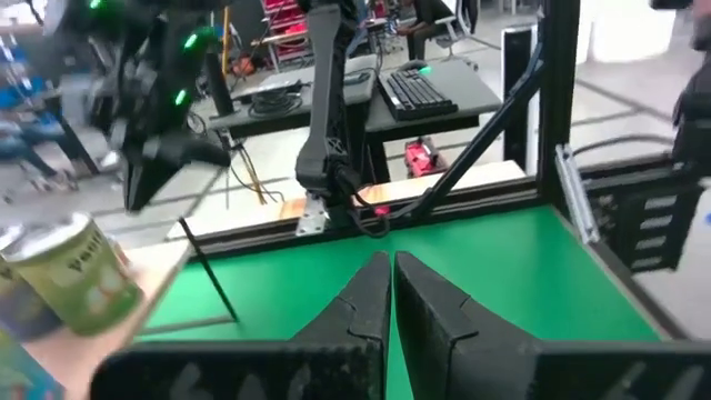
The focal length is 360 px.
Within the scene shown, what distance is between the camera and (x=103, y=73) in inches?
13.20

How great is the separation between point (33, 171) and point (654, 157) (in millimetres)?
5080

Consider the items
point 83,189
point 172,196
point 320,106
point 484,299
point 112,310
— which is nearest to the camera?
point 112,310

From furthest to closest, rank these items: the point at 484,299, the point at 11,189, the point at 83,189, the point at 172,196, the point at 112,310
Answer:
1. the point at 11,189
2. the point at 83,189
3. the point at 172,196
4. the point at 484,299
5. the point at 112,310

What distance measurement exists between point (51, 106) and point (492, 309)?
4481 millimetres

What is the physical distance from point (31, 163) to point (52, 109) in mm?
643

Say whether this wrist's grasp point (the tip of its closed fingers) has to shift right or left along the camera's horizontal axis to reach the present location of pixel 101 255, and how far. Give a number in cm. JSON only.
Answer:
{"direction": "left", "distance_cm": 24.0}

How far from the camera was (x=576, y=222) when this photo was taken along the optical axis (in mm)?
521

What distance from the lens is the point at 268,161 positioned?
3.022m

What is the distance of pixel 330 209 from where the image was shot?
2.046 feet

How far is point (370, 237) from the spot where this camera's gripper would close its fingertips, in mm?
494

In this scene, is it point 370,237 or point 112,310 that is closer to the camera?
point 112,310

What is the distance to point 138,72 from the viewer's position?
348mm

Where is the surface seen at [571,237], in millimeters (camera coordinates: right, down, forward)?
(309, 49, 518)

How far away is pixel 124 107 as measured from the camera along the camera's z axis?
335mm

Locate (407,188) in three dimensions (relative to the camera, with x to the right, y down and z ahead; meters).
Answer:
(0.097, -0.031, 0.724)

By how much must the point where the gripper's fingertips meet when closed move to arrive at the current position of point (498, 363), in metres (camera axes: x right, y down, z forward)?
(0.007, 0.000, -0.067)

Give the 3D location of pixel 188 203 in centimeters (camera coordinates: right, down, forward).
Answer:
(-131.6, 0.2, 276.9)

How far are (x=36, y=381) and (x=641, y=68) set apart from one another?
4.490 m

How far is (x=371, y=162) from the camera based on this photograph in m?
0.981

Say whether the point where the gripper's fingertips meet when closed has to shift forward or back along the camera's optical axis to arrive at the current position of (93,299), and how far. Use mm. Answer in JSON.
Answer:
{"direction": "forward", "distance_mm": 205}

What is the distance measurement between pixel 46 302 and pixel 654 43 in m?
4.683

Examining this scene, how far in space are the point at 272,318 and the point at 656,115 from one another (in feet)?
10.233

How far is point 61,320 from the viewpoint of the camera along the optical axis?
0.342 metres

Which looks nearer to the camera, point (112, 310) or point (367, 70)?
point (112, 310)

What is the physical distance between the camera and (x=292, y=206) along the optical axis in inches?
29.48
